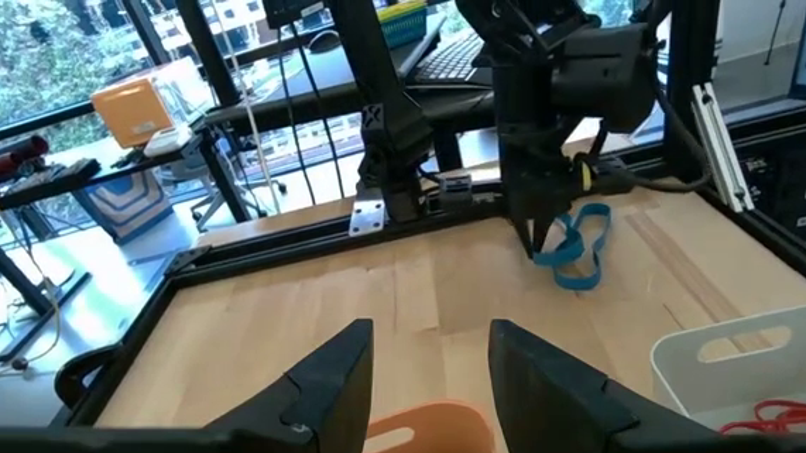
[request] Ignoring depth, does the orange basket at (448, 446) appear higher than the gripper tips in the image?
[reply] No.
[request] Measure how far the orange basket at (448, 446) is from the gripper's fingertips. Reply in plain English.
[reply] The separation between the fingertips and the orange basket at (448, 446) measures 22 centimetres.
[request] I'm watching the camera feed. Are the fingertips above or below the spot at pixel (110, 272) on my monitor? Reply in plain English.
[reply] The fingertips appear below the spot at pixel (110, 272) in the camera image.
